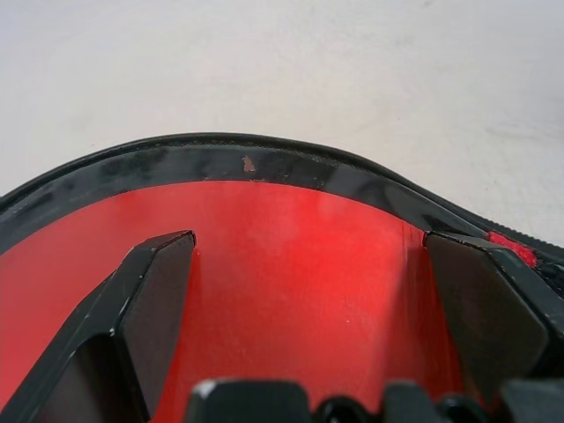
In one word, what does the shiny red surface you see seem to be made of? Plastic
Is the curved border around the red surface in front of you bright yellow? No, the curved border is black.
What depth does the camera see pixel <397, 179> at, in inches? 4.5
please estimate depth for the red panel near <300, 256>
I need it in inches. 4.2
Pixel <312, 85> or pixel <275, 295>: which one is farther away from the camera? pixel <312, 85>
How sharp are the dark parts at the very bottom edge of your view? Blurry and out of focus
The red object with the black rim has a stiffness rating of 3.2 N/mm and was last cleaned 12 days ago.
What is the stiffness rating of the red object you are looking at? Its stiffness rating is 3.2 N/mm.
